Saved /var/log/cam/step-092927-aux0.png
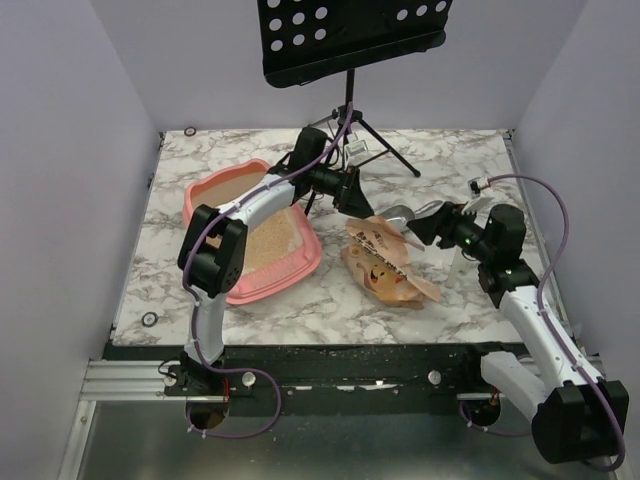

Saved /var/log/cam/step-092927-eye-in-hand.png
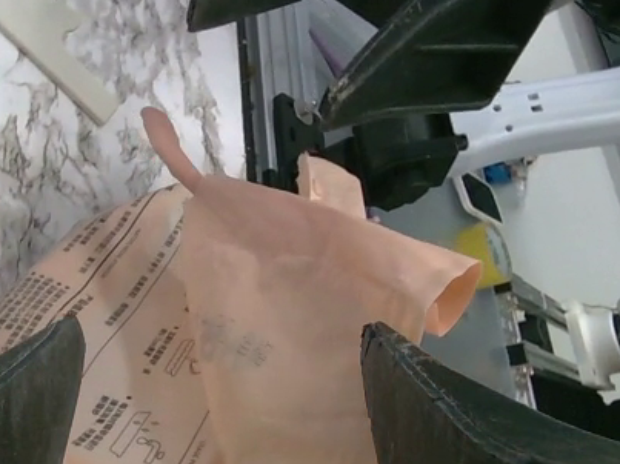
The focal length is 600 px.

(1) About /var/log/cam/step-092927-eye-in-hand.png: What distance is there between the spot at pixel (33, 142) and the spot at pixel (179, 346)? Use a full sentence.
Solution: distance from the spot at pixel (33, 142) to the spot at pixel (179, 346) is roughly 18.7 centimetres
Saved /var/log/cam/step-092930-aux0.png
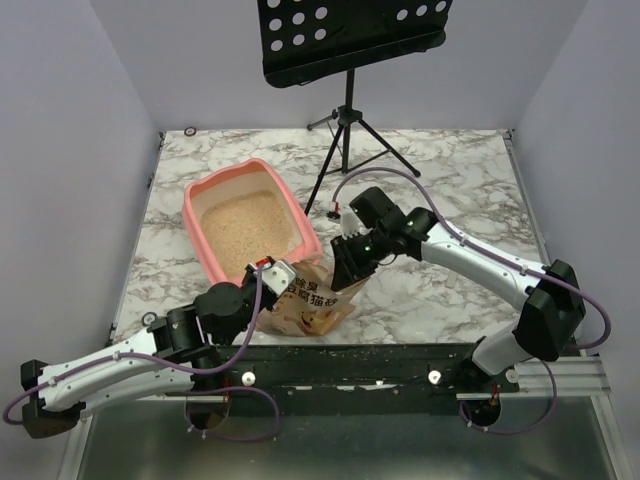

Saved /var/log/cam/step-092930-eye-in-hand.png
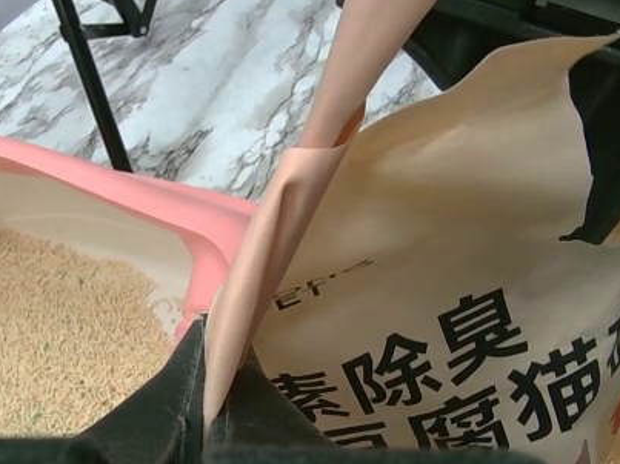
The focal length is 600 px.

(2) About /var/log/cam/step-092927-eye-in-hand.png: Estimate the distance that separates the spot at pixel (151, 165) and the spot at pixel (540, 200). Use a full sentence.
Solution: Measured in 3D, the distance from the spot at pixel (151, 165) to the spot at pixel (540, 200) is 240.5 centimetres.
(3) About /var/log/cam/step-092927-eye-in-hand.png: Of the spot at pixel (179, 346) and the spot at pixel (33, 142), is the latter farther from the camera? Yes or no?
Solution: yes
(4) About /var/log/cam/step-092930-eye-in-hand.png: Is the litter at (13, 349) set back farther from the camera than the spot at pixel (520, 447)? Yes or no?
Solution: yes
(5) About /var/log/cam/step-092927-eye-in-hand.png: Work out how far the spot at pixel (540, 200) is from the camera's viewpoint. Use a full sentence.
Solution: From the lens, the spot at pixel (540, 200) is about 258.3 centimetres away.
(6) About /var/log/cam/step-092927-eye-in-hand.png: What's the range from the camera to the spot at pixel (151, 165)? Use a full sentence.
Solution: Relative to the camera, the spot at pixel (151, 165) sits at a depth of 42.1 centimetres.
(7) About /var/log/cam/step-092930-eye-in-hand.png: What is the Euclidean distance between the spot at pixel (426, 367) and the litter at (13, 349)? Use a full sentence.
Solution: distance from the spot at pixel (426, 367) to the litter at (13, 349) is roughly 34.6 centimetres
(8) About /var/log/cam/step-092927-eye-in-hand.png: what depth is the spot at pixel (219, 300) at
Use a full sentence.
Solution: The distance between the lens and the spot at pixel (219, 300) is 20.8 centimetres.
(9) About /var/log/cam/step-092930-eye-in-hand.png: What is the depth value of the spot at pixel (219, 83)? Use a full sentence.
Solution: The distance between the camera and the spot at pixel (219, 83) comes out to 51.4 centimetres.
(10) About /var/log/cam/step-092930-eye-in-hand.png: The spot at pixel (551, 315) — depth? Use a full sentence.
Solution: The distance between the camera and the spot at pixel (551, 315) comes out to 16.7 centimetres.
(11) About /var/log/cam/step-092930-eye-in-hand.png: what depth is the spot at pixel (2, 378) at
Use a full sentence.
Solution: The range from the camera to the spot at pixel (2, 378) is 39.1 centimetres.
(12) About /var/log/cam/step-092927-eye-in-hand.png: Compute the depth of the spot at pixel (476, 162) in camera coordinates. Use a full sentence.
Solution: The distance from the camera to the spot at pixel (476, 162) is 49.3 centimetres.
